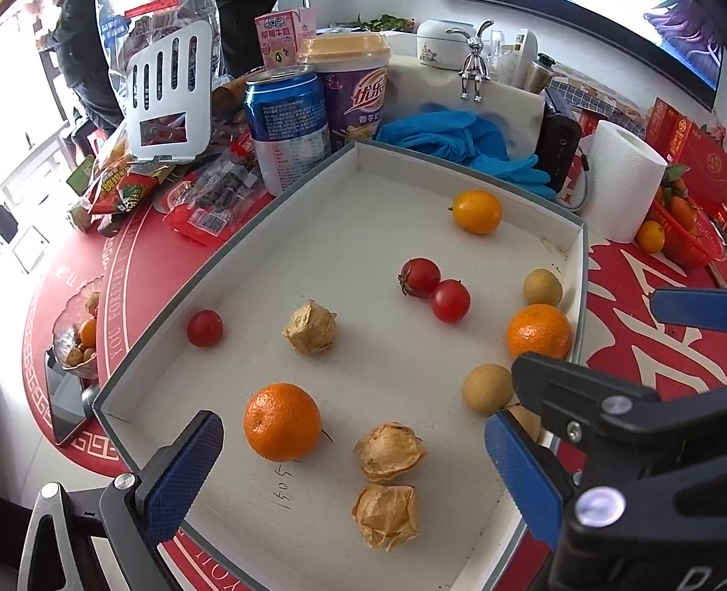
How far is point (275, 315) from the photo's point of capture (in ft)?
0.611

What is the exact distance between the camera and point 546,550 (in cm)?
9.9

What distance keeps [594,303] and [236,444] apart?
0.256m

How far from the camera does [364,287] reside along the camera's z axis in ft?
0.647

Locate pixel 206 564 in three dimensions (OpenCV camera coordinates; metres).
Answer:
(-0.080, 0.134, 0.099)

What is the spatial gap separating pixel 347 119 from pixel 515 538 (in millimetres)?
304

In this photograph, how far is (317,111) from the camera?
0.694 feet

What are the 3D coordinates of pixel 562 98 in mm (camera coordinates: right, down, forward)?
(237, -242, 265)

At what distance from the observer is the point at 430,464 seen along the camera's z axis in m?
0.133

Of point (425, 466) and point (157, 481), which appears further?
point (425, 466)

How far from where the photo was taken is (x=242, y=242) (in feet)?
0.629

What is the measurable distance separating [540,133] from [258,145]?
0.255 meters

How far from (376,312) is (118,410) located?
16.9 cm

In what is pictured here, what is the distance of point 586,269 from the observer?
0.540 feet

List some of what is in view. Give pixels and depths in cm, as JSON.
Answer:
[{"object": "red tablecloth", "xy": [156, 261], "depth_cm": 23.1}, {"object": "single cherry tomato", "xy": [205, 327], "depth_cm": 16.5}, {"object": "yellow-orange citrus", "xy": [476, 211], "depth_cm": 20.8}, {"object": "shallow white tray", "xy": [468, 177], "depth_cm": 23.0}, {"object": "husked physalis", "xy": [309, 327], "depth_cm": 15.2}, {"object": "mandarin", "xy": [282, 421], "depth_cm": 11.9}]

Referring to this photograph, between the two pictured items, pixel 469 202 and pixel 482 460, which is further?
pixel 469 202

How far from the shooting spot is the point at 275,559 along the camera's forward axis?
103mm

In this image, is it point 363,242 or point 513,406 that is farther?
point 363,242
